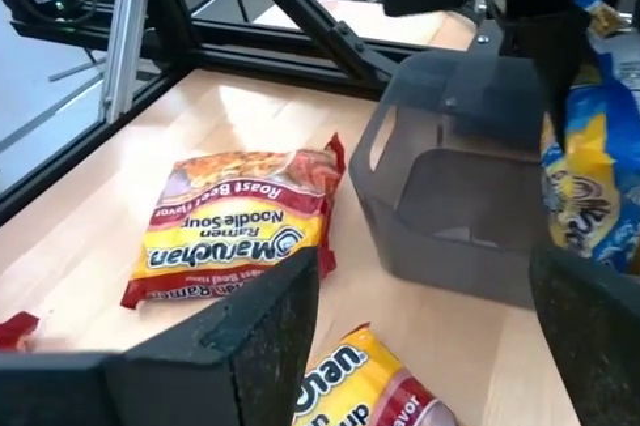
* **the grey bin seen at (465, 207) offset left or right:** Right by 5.1 cm
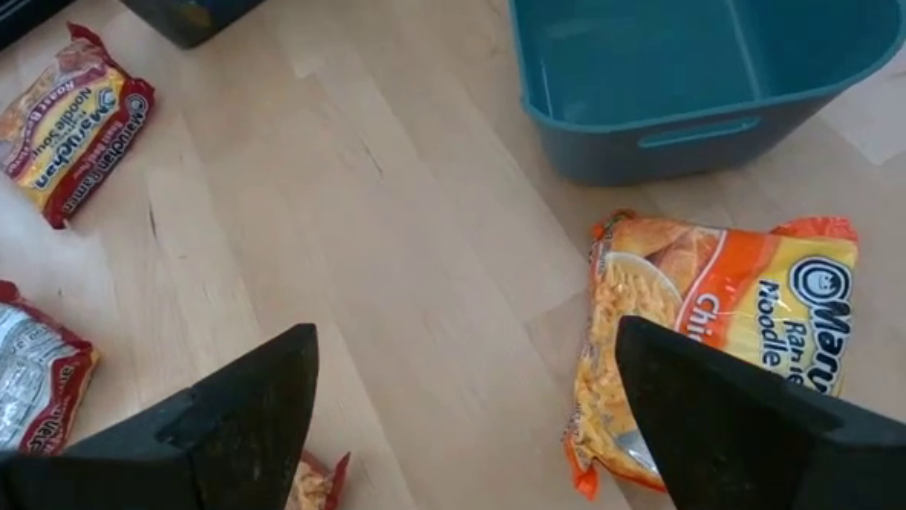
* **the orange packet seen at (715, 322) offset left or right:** Right by 11.8 cm
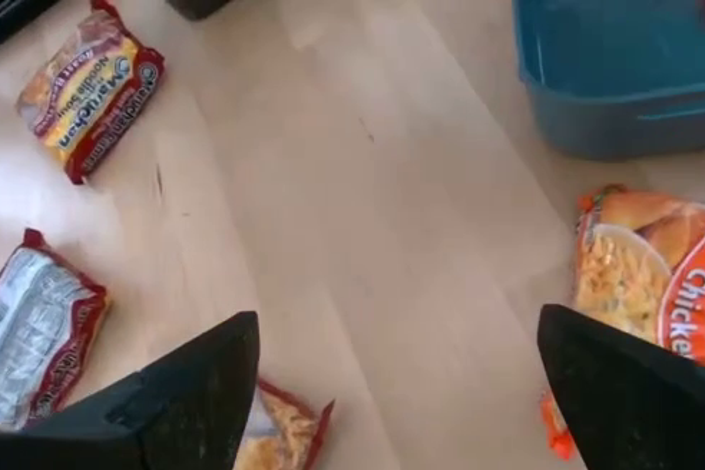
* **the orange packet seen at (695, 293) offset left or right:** Right by 13.8 cm
